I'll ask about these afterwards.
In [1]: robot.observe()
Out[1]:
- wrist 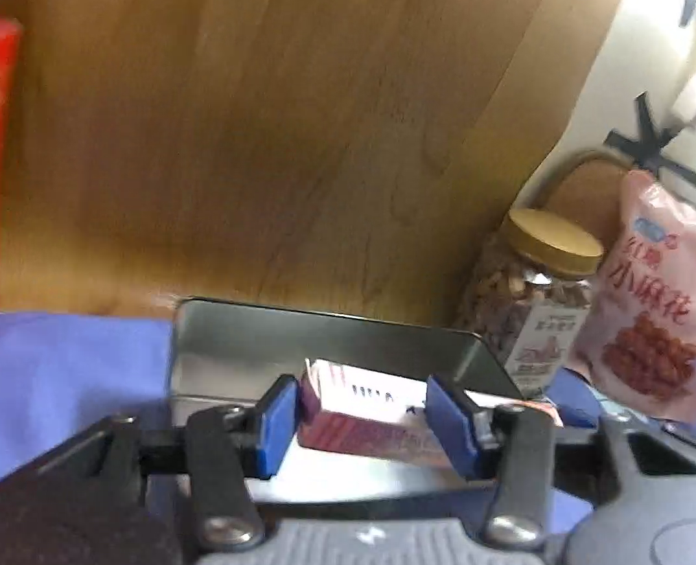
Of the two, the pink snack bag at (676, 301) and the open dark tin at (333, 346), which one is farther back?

the pink snack bag

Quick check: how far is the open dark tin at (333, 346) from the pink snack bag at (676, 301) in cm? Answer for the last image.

35 centimeters

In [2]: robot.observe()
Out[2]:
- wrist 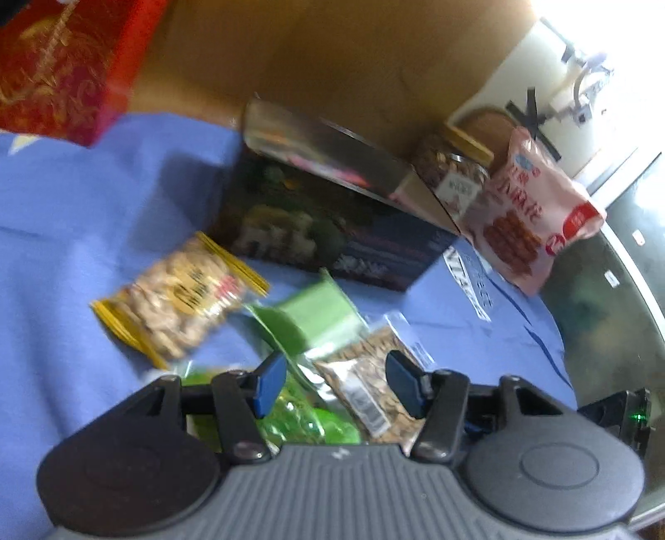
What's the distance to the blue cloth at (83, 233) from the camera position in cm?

14 centimeters

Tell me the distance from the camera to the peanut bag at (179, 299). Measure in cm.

15 centimeters

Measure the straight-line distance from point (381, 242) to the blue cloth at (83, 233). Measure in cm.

22 centimeters

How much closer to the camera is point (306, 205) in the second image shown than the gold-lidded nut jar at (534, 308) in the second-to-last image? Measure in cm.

16 centimeters

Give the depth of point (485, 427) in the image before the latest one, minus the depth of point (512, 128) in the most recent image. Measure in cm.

-30 centimeters

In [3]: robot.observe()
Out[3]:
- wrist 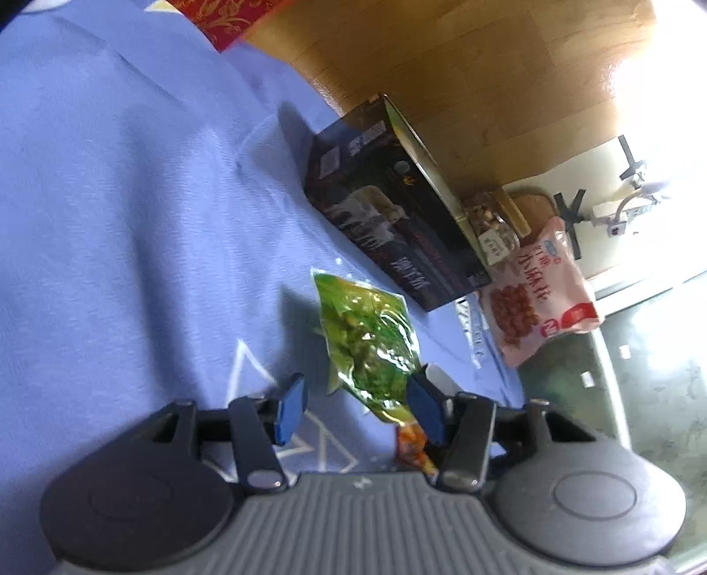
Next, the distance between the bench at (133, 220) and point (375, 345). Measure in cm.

12 centimeters

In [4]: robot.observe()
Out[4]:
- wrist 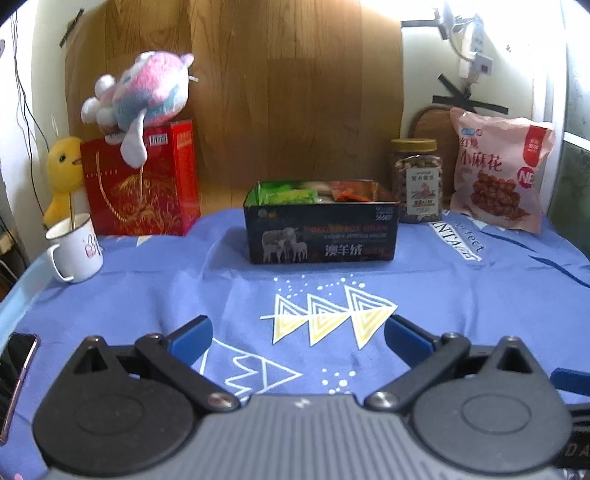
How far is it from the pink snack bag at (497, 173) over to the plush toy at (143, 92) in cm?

61 centimeters

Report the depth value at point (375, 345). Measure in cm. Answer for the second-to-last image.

15 centimeters

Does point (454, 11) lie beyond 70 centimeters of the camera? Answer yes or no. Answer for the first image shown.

no

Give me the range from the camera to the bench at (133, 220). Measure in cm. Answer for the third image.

11 centimeters

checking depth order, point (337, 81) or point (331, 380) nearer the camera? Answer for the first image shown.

point (331, 380)

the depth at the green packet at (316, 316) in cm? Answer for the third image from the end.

20 centimeters

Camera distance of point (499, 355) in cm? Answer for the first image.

38 centimeters

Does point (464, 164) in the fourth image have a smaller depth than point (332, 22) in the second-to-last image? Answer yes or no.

no

